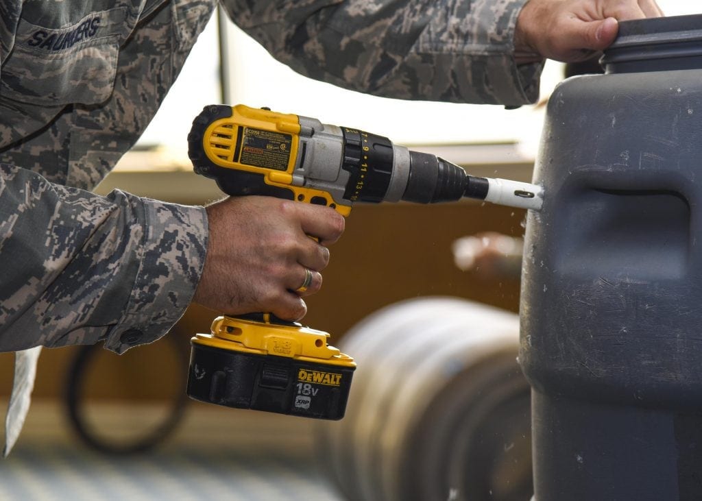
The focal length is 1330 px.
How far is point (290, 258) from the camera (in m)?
1.061
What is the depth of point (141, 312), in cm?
103.8
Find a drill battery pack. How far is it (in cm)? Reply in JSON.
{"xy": [270, 369], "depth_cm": 108.2}
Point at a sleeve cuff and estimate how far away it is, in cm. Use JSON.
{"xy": [162, 273], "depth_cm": 102.9}
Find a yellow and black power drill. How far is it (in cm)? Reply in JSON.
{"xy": [319, 180], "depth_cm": 109.0}
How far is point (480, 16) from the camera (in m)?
1.175
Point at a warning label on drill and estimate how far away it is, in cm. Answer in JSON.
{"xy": [265, 149], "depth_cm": 106.6}
